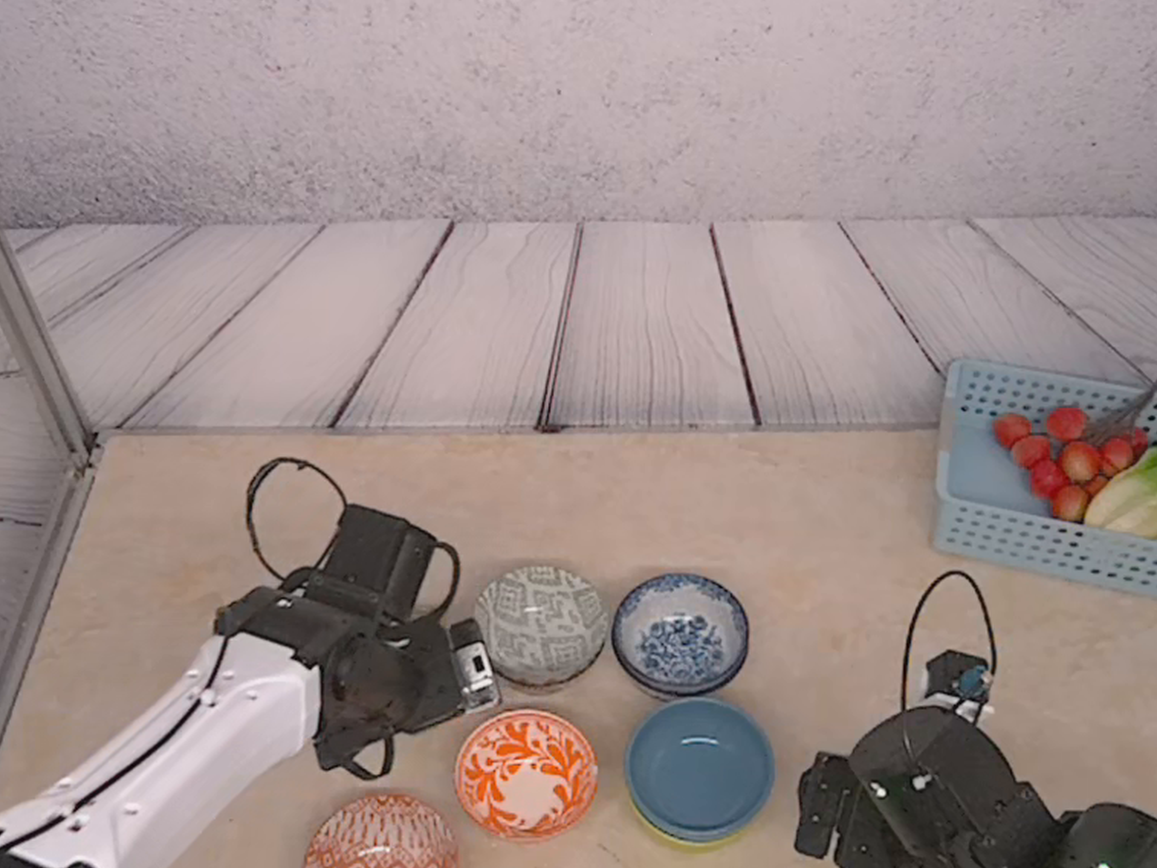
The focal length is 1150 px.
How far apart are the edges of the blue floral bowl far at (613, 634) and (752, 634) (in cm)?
12.2
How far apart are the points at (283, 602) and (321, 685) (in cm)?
6.2
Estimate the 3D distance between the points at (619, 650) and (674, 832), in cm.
17.2
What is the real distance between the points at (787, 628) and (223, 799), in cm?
65.6
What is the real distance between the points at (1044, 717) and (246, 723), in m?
0.734
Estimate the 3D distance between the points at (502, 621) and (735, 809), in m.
0.262
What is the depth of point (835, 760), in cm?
72.2
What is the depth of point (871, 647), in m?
1.070
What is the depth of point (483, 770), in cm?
94.8
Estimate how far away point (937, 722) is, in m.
0.607
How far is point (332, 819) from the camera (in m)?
0.895
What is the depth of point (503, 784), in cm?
95.5
